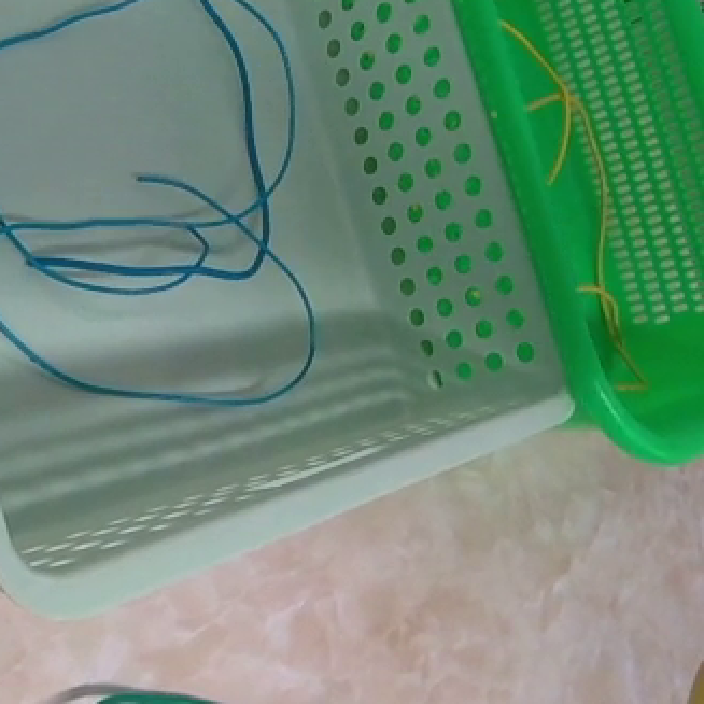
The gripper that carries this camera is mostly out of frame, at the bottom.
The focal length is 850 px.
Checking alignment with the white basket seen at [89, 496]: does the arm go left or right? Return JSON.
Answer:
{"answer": "left"}
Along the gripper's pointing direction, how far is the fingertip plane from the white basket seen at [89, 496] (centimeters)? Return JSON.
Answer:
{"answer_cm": 16.7}
